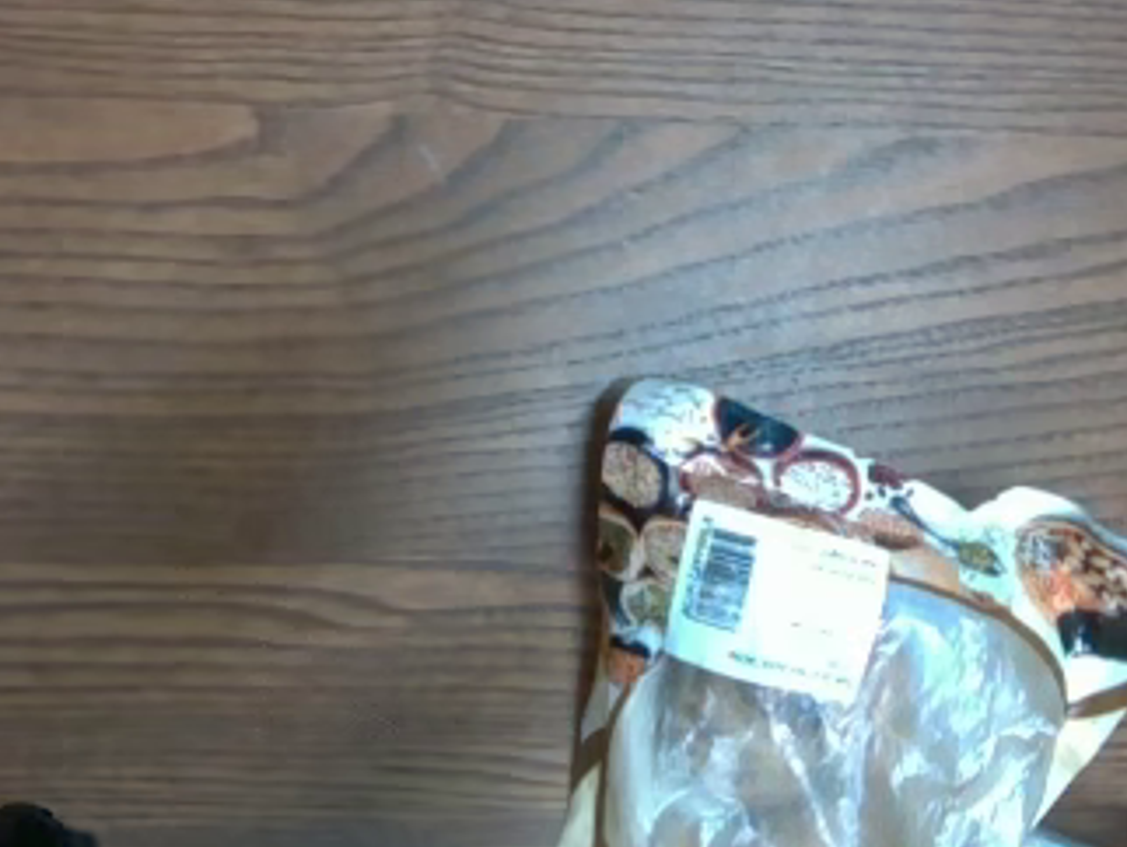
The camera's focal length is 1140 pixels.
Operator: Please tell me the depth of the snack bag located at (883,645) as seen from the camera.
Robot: around 11 in
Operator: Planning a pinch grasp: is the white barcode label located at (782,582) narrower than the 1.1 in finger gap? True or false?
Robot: false
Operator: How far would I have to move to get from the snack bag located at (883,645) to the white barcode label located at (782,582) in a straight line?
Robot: around 1 in
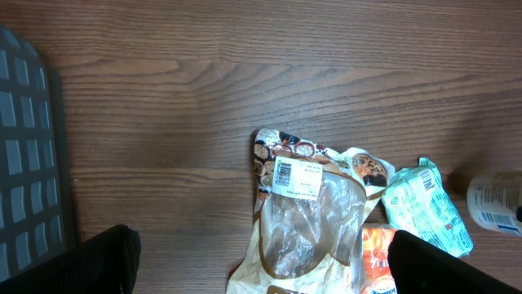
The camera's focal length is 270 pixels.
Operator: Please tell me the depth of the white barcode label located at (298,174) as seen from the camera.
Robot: around 11 in
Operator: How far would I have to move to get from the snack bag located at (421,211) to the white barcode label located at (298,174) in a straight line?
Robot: around 7 in
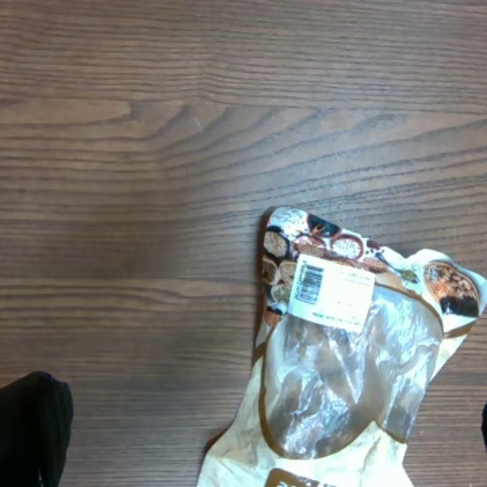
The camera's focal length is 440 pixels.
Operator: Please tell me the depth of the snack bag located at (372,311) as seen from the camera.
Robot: around 11 in
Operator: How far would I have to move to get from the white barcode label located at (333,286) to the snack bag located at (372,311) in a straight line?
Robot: around 1 in
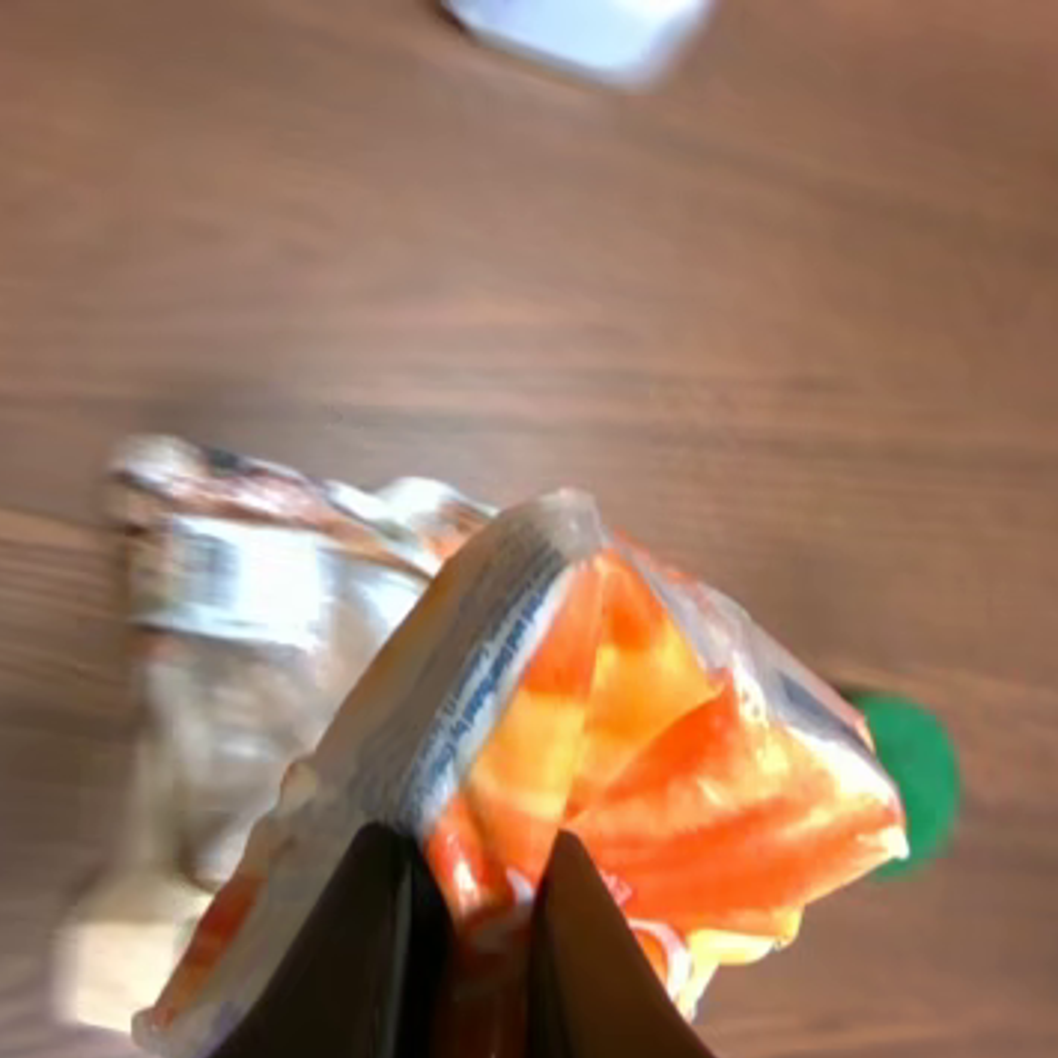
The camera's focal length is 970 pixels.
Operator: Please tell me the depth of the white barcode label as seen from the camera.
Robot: around 13 in
